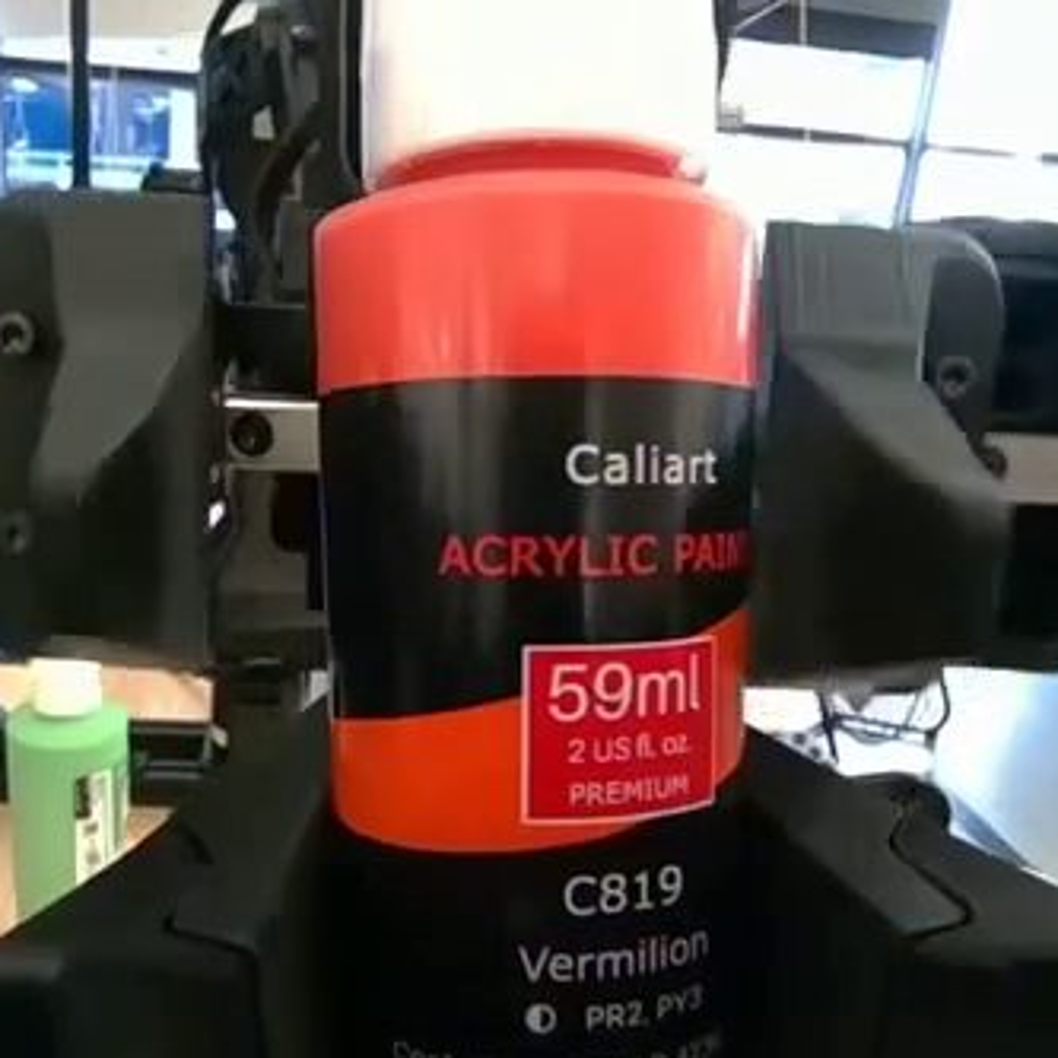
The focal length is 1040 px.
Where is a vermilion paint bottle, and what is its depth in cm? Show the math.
Pixel: (525, 605)
Opposite edges: (332, 638), (745, 638)
Apparent size = 745 - 332 = 413 px
Real size ~ 3.1 cm
Depth = focal length * real size / apparent size = 1040 * 3.1 / 413 = 7.8 cm
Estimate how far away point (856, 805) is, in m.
0.08
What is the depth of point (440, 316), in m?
0.07
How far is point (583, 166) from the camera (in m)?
0.07
